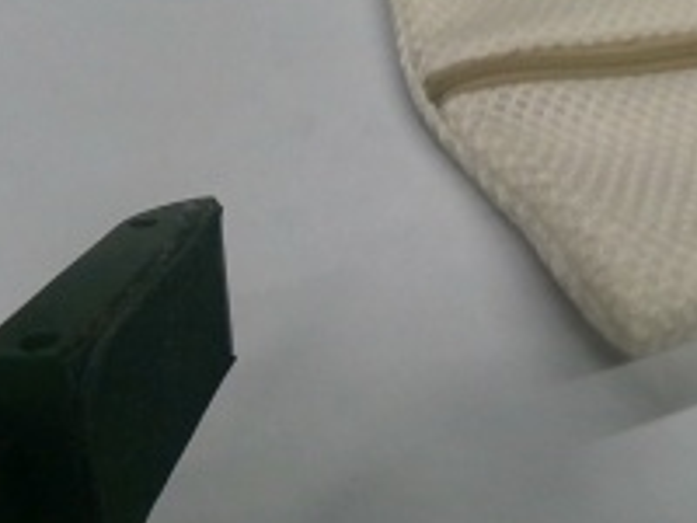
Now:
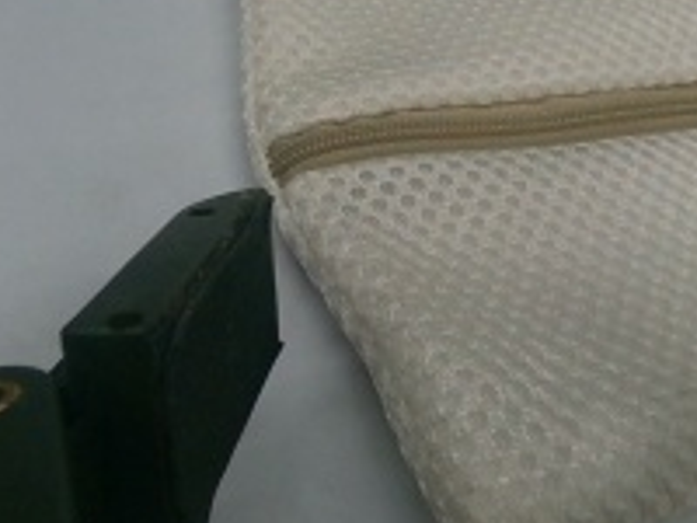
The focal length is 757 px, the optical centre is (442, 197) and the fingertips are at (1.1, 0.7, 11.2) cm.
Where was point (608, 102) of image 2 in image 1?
[687, 42]
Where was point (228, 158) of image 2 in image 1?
[393, 94]
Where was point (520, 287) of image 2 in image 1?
[633, 167]
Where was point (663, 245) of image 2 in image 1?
out of view
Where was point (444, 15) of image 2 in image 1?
out of view
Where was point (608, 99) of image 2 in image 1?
[686, 40]
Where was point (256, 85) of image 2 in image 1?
[408, 39]
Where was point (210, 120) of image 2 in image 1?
[375, 68]
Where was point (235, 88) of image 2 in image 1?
[392, 45]
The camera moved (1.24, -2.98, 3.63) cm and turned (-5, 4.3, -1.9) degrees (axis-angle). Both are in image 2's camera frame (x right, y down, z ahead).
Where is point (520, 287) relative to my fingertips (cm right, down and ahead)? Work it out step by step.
In image 1: (633, 167)
Lens distortion: small
Corrected for the turn = (633, 167) rotated by (5, -4.3, 1.9) degrees = (577, 107)
Disparity in y = 107 - 287 = -180 px
Pixels from centre = 107 - 197 = -90 px
Depth = (focal length * move down - pixels from centre * move ahead) / disparity = (757 * (-2.98) - (-90) * 3.63) / (-180) = (-2255.86 - (-326.7)) / (-180) = -1929.16 / (-180) = 10.7 cm
Right of the camera = (x - centre x) * depth / focal length = (520 - 442) * 10.7 / 757 = 1.1 cm
Down from the camera = (y - centre y) * depth / focal length = (287 - 197) * 10.7 / 757 = 1.3 cm
From the fingertips = (right, down, depth) - fingertips = (1.1, 1.3, 10.7) - (1.1, 0.7, 11.2) = (0.0, 0.6, -0.5) cm
Between the fingers? yes
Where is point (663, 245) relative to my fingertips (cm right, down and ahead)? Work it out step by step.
In image 1: out of view, so can't triangulate
Estimated depth ~ 12.9 cm
Right of the camera = (x - centre x) * depth / focal length = (663 - 442) * 12.9 / 757 = 3.8 cm
Down from the camera = (y - centre y) * depth / focal length = (245 - 197) * 12.9 / 757 = 0.8 cm
From the fingertips = (right, down, depth) - fingertips = (3.8, 0.8, 12.9) - (1.1, 0.7, 11.2) = (2.7, 0.1, 1.7) cm
Between the fingers? no
